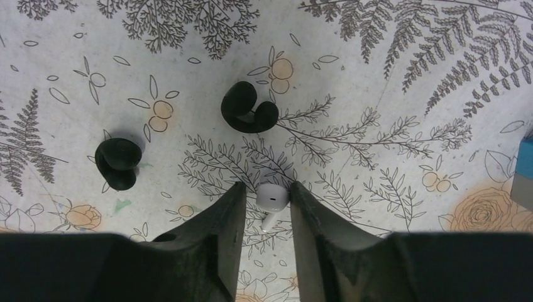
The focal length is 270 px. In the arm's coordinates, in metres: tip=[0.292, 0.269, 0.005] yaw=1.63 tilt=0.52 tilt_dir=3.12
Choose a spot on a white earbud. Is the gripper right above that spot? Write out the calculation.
White earbud: at (273, 194)
Where the gripper would land: (267, 187)
Offset right in the picture: about 0.003 m
Offset up in the picture: about -0.001 m
Picture right, in the arm's axes = (cos(yaw), sin(yaw)) = (cos(1.63), sin(1.63)) = (-0.059, 0.998)
Picture up, in the arm's axes = (-sin(yaw), cos(yaw)) = (-0.998, -0.059)
Move = offset right * picture right + offset up * picture up = 0.003 * (-0.059, 0.998) + (-0.001) * (-0.998, -0.059) = (0.001, 0.003) m
Target = tip + move = (0.292, 0.269) + (0.001, 0.003) = (0.293, 0.272) m
Distance to move = sqrt(0.001^2 + 0.003^2) = 0.003 m
Lined up (within 0.02 m)? 0.003 < 0.02, so yes
